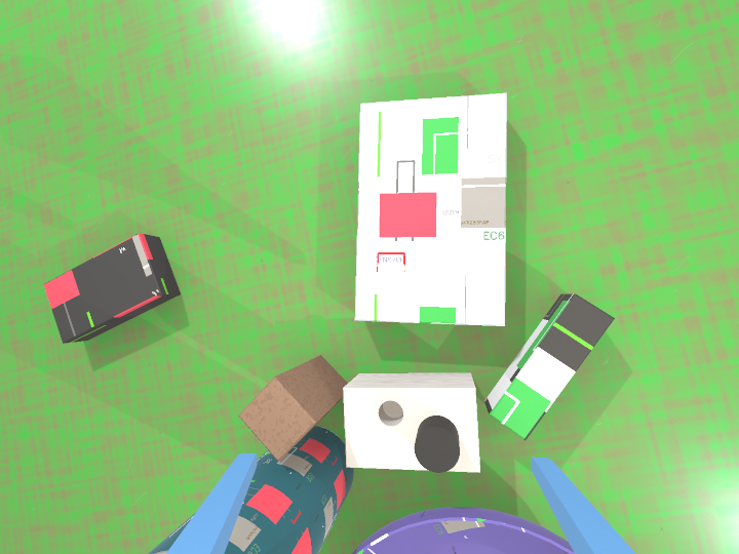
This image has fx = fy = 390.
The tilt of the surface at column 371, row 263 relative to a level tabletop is 0 deg.
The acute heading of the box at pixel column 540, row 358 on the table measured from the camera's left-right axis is 55 deg.
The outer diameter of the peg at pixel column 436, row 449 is 0.02 metres.
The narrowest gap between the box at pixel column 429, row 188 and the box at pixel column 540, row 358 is 0.02 metres.
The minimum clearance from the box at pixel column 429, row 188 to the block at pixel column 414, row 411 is 0.03 metres.
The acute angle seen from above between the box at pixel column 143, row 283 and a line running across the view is 24 deg.
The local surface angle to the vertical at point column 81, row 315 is 90 deg.
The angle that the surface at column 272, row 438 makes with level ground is 0 deg.
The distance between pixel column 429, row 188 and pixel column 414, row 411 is 0.12 metres.
